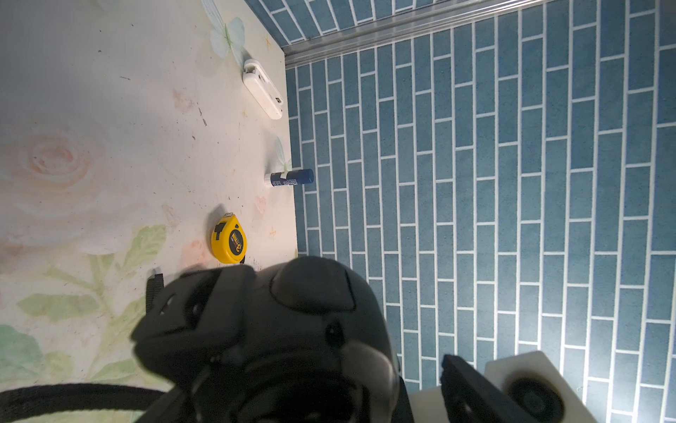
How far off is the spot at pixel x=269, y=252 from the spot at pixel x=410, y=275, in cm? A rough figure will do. 34cm
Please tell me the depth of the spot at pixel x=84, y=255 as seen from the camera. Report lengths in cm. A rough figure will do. 20cm
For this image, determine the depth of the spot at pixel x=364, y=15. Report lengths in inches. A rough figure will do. 20in
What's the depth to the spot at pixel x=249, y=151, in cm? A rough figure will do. 42cm
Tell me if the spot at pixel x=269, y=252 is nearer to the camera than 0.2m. Nope
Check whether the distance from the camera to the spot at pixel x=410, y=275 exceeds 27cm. Yep
